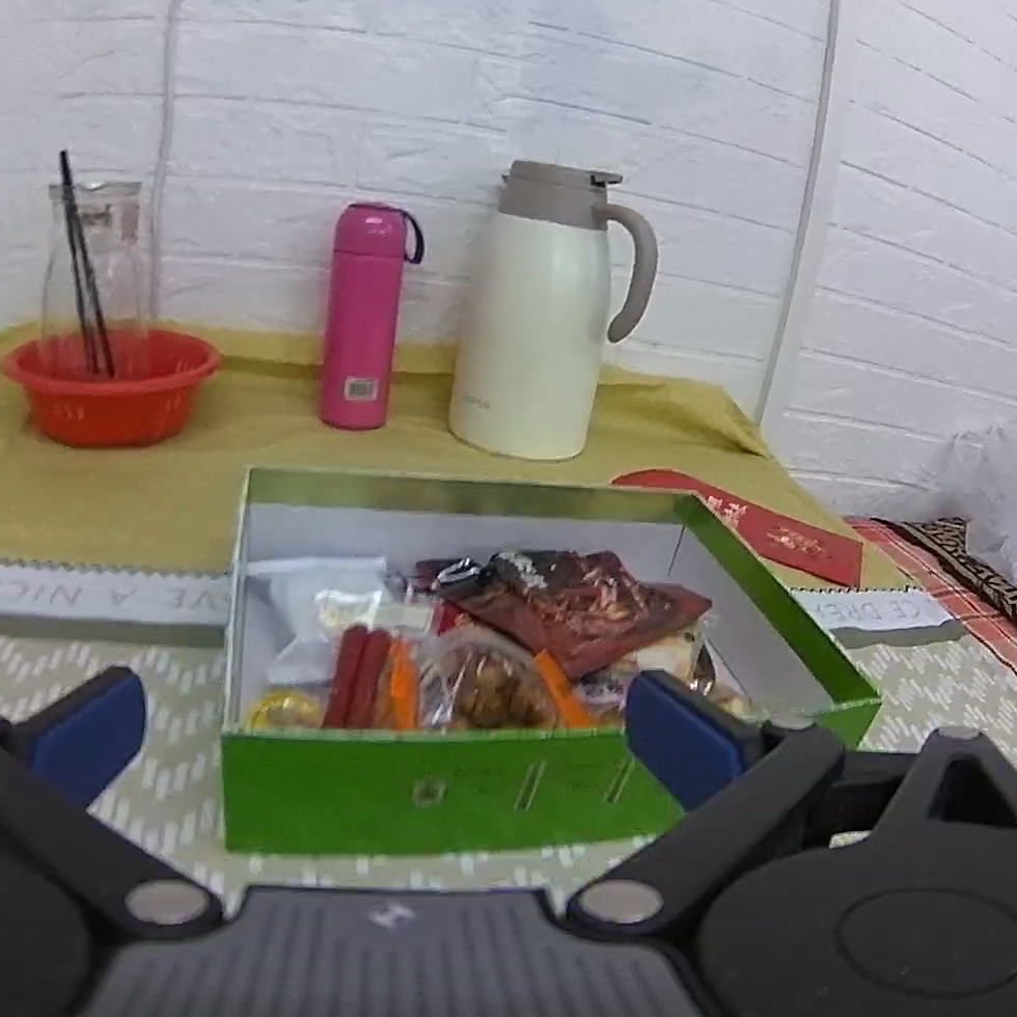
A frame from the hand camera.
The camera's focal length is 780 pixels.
Point to the red bowl.
Answer:
<109, 390>
Locate the green box and estimate the distance from the camera (metres).
Answer:
<427, 784>, 0.258 metres
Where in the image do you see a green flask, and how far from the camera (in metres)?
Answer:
Not found.
Before I do anything, I need to know how wide the cream jug is.
Answer:
0.146 metres.
Give a pixel on the pink flask, and its distance along the optical axis in metres.
Answer:
<362, 317>, 0.657 metres
